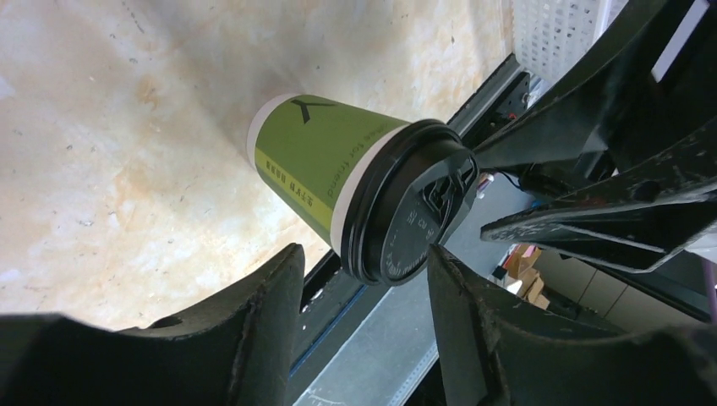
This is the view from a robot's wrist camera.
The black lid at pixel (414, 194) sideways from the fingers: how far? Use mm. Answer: right 22 millimetres
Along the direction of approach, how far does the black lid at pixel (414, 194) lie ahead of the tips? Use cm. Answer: about 2.4 centimetres
